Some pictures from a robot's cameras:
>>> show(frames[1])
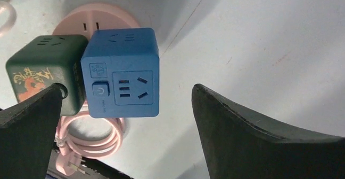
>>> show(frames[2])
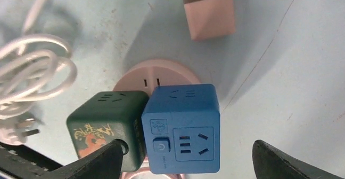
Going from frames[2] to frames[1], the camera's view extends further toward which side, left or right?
right

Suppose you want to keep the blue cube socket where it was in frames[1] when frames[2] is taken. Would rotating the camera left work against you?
yes

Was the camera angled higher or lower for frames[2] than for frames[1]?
higher

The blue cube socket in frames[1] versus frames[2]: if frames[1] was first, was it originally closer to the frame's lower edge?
no

